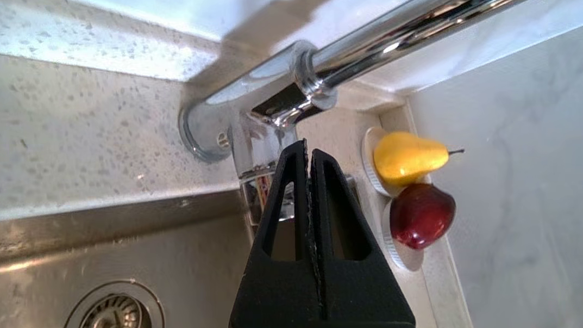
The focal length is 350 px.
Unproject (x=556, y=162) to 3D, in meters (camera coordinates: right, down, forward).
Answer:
(0.338, -0.002, 0.473)

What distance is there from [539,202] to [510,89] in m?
0.156

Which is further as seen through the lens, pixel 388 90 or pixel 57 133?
pixel 388 90

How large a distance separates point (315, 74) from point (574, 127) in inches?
16.34

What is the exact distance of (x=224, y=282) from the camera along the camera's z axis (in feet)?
1.762

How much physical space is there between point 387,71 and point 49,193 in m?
0.389

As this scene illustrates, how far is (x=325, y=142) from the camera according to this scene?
1.470ft

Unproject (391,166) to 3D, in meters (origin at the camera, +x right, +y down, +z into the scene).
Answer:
(0.139, 0.004, 0.505)

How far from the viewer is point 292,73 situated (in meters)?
0.219

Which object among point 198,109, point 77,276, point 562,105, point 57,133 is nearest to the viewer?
point 57,133

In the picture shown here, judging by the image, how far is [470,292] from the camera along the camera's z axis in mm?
529

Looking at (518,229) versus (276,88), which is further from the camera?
(518,229)

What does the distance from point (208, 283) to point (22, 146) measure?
38.2cm

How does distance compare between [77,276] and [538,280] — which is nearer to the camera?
[77,276]

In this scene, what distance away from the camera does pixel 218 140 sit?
10.66 inches

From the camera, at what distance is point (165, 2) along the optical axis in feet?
0.691

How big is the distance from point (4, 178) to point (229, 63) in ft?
0.546

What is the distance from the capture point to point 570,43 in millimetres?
465

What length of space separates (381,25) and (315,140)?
23.6 cm

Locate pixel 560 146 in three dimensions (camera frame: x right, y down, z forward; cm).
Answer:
(34.1, -2.2, 47.0)

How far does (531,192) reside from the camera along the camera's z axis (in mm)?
489

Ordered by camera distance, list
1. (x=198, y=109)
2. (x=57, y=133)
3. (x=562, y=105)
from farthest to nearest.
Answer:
(x=562, y=105) > (x=198, y=109) > (x=57, y=133)

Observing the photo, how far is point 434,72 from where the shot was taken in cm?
51.2
